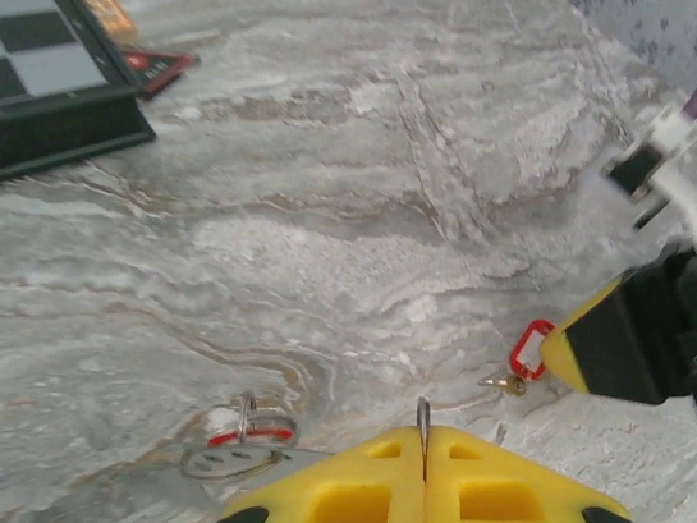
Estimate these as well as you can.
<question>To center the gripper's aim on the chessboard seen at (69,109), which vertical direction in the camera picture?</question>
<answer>up</answer>
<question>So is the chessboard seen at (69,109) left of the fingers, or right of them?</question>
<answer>left</answer>
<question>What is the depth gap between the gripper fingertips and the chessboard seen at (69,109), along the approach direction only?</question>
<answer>23.7 cm</answer>
